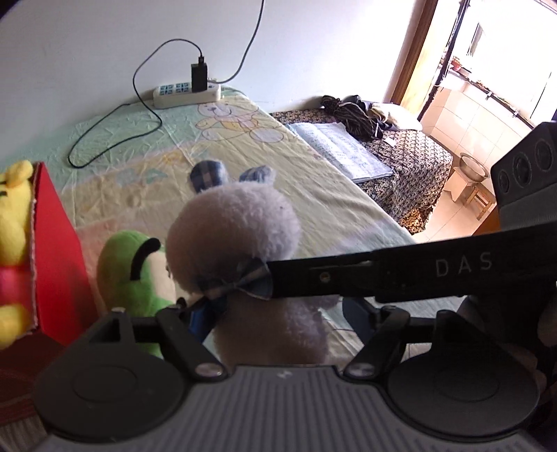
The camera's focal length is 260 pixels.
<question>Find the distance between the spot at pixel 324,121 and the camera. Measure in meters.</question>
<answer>0.855m</answer>
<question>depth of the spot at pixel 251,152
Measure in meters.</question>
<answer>0.434m</answer>
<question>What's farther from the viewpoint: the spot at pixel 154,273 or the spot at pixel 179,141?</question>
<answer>the spot at pixel 179,141</answer>
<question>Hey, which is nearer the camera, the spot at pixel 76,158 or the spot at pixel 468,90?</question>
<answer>the spot at pixel 76,158</answer>
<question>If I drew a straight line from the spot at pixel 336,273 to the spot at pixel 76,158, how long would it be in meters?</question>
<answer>0.516m</answer>
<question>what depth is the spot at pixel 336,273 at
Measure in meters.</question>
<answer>0.099m</answer>
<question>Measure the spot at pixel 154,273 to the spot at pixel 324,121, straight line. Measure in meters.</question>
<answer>0.825m</answer>
